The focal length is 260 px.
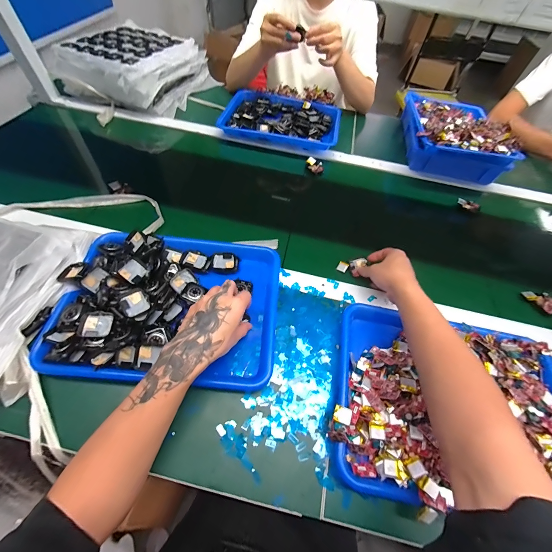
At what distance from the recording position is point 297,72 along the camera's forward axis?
88.2cm

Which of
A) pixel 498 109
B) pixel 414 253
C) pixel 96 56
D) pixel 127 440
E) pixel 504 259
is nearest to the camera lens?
pixel 127 440

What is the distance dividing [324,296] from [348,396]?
0.171m

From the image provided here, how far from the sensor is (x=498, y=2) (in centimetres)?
18.4

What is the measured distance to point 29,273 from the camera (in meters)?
0.378

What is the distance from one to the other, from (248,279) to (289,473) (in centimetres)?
28.8

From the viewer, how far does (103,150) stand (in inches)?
38.98

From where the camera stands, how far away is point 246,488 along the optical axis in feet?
1.045

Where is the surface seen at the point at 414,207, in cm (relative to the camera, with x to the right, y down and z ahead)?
(39.5, -19.5, 74.4)

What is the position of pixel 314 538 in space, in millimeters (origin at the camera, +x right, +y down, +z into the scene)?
(62, 420, 416)

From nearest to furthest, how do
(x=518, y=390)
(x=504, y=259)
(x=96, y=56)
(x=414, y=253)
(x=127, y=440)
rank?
1. (x=127, y=440)
2. (x=518, y=390)
3. (x=414, y=253)
4. (x=96, y=56)
5. (x=504, y=259)

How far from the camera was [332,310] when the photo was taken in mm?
458

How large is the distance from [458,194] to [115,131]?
997mm

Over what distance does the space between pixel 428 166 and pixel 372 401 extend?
62.3 centimetres

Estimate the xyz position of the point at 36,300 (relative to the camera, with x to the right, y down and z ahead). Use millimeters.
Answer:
(-356, 37, 387)

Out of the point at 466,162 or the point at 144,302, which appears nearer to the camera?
the point at 144,302

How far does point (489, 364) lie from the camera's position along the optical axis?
38.8 centimetres

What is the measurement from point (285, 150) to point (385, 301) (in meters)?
0.511

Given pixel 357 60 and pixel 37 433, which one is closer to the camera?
pixel 37 433

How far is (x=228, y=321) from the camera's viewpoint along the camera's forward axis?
0.339 meters

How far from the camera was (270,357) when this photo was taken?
0.383 m

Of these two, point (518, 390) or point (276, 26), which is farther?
point (276, 26)

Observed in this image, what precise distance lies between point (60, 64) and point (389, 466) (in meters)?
1.145
